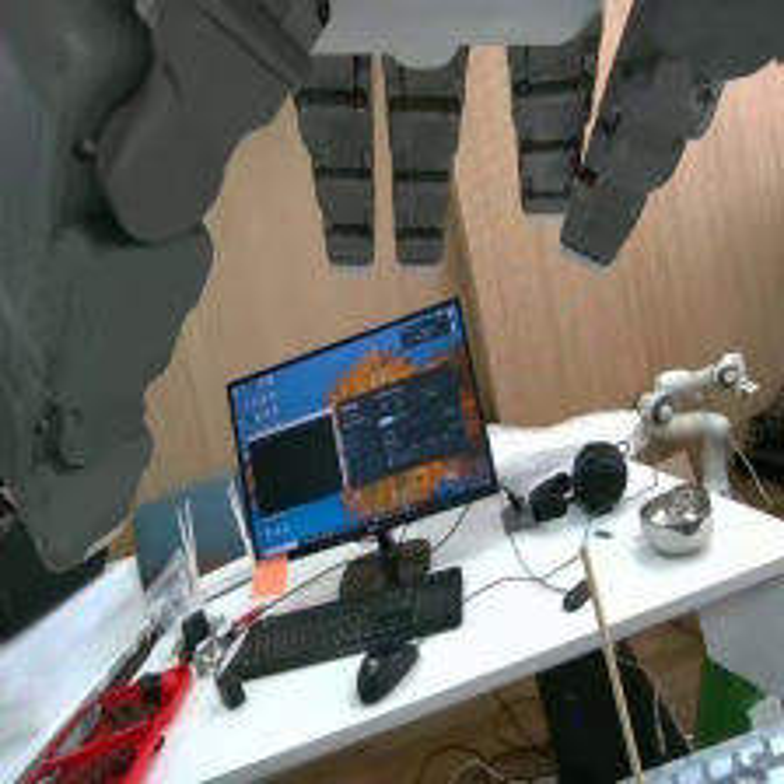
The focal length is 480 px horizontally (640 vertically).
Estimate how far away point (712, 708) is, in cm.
113.2
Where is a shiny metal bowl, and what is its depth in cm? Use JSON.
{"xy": [680, 519], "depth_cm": 74.6}
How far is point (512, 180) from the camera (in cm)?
253.9
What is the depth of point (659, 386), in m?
2.399
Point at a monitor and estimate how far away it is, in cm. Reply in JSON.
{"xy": [376, 432], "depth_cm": 103.3}
